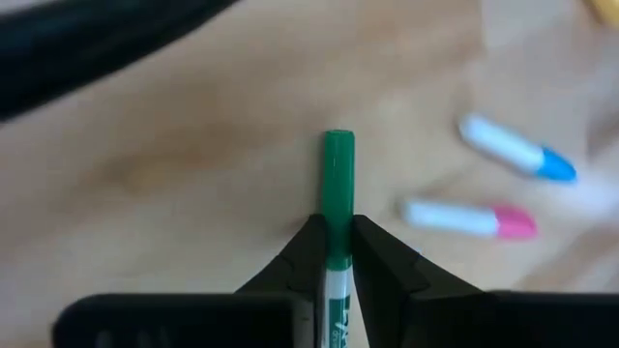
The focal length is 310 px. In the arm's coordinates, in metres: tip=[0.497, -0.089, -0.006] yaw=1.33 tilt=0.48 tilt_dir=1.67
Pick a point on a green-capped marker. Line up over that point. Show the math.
Green-capped marker: pixel (338, 184)
Where the gripper would land: (338, 230)
Gap right in the picture ≈ -0.003 m
Gap up in the picture ≈ 0.018 m
Picture right, in the arm's axes = (cos(yaw), sin(yaw)) = (cos(1.33), sin(1.33)) = (0.238, 0.971)
Picture up, in the arm's axes = (-sin(yaw), cos(yaw)) = (-0.971, 0.238)
Move = gap right × picture right + gap up × picture up = -0.003 × (0.238, 0.971) + 0.018 × (-0.971, 0.238) = (-0.018, 0.001) m
New position = tip + move = (0.497, -0.089) + (-0.018, 0.001) = (0.479, -0.088) m
Length of the move = √((-0.018)² + 0.001²) = 0.018 m
Already lined up (within 0.02 m)? 0.018 < 0.02, so yes
